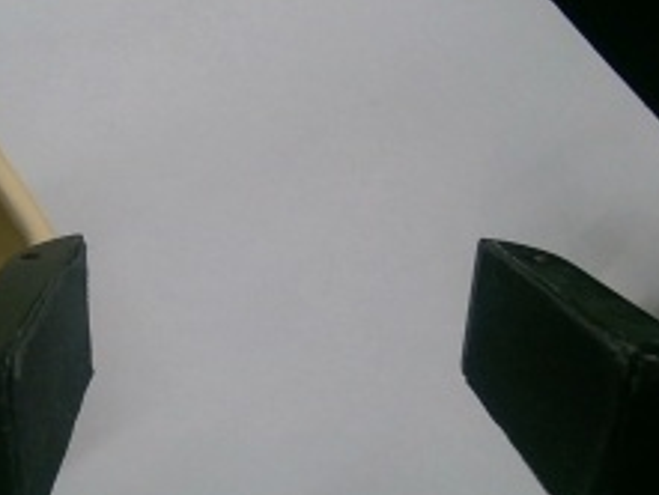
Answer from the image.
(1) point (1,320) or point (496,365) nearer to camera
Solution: Of point (496,365) and point (1,320), the one nearer the lens is point (1,320).
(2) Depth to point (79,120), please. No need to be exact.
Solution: The distance from the camera to point (79,120) is 0.30 metres.
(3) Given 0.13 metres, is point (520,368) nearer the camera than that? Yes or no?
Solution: Yes
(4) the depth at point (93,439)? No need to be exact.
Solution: In camera coordinates, point (93,439) has a depth of 0.23 metres.
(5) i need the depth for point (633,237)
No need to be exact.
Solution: From the lens, point (633,237) is about 0.51 metres away.
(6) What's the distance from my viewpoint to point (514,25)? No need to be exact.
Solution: Relative to the camera, point (514,25) sits at a depth of 0.58 metres.
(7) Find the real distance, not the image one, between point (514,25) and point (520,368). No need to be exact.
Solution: Taking depth into account, point (514,25) and point (520,368) are 0.53 metres apart.
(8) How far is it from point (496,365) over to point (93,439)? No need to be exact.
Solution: From point (496,365) to point (93,439) it is 0.18 metres.
